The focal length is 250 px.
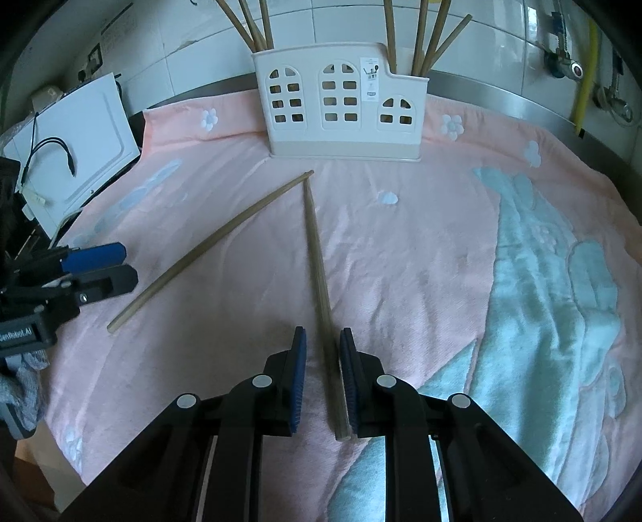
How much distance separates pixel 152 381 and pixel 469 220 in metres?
0.27

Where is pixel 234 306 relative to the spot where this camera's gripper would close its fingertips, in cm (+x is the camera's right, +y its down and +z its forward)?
(-5.4, -1.6, 1.9)

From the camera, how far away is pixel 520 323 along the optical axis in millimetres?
115

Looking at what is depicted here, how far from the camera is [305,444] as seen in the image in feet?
0.31

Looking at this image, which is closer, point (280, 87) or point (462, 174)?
point (280, 87)

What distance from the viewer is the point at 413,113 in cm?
21.8

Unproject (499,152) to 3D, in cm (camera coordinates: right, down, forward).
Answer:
(27.0, -18.1, 26.5)

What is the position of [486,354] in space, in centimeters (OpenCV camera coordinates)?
(9.4, 4.6, 11.1)

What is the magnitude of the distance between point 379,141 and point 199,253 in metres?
0.22

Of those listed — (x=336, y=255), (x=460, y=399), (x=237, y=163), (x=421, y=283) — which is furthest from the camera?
(x=237, y=163)

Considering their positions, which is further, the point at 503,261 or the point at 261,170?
the point at 261,170

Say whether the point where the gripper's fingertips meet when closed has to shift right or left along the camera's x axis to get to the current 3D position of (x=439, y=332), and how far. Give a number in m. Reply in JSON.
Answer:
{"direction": "right", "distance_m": 0.066}

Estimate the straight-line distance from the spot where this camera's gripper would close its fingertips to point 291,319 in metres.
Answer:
0.02

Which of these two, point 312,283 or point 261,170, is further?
point 261,170

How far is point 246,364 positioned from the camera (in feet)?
0.40

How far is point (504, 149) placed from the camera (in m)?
0.26

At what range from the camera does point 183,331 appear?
138 millimetres

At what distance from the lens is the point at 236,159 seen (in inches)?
11.81

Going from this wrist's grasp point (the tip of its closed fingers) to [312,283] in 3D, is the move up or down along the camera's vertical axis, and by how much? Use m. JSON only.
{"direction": "up", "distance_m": 0.030}

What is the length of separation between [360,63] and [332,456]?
1.017 ft

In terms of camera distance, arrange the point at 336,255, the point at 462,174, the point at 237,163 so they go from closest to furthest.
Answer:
the point at 336,255 → the point at 462,174 → the point at 237,163

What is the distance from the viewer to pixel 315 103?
0.23m

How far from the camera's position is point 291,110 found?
0.781 feet

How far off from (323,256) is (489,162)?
0.982ft

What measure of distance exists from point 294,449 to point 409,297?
105 mm

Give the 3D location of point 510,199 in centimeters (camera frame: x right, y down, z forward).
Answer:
(21.4, -8.3, 20.8)

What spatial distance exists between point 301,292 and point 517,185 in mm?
308
